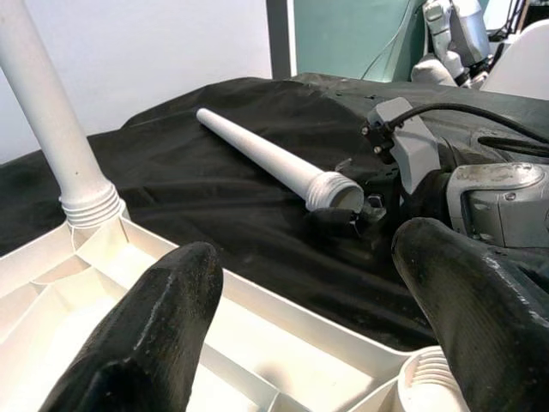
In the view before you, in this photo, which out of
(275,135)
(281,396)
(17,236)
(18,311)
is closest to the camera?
(281,396)

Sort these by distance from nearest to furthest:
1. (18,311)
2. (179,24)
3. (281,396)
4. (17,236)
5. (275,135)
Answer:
(281,396)
(18,311)
(17,236)
(275,135)
(179,24)

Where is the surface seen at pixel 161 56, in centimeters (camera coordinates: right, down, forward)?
(-20.5, -25.8, 60.5)

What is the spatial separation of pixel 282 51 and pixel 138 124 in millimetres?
422

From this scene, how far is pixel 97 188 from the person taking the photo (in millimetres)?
286

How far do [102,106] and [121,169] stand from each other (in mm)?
200

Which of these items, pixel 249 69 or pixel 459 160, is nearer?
pixel 459 160

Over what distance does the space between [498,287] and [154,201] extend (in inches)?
13.75

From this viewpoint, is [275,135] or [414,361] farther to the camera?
[275,135]

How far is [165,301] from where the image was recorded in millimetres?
68

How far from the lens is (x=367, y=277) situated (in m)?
0.261

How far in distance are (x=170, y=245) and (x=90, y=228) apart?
7.1 cm

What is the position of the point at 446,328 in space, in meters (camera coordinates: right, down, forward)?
(0.038, 0.028, 0.079)

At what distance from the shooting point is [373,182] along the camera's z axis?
293 mm

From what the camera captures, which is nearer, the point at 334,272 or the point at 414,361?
the point at 414,361

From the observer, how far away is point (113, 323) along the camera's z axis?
0.204ft

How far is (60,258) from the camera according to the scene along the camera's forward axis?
10.89 inches

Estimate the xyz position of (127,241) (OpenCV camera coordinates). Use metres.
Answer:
(-0.127, 0.031, 0.291)

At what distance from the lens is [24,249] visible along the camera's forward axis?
0.272 m

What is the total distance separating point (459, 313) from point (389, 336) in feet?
0.549

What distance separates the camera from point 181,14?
0.611 meters

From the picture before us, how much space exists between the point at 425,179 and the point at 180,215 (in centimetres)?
22.7

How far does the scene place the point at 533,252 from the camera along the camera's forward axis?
219 millimetres
